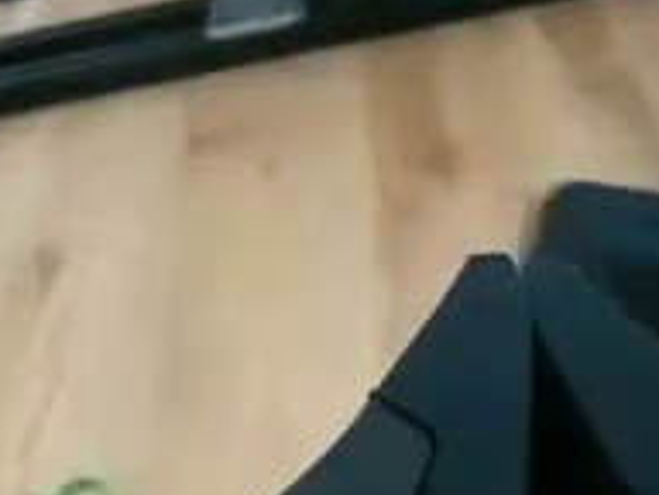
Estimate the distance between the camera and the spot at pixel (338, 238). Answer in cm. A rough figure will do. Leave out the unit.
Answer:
47
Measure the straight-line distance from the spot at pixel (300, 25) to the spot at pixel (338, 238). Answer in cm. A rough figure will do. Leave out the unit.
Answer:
19
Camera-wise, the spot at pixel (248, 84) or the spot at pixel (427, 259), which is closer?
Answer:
spot at pixel (427, 259)
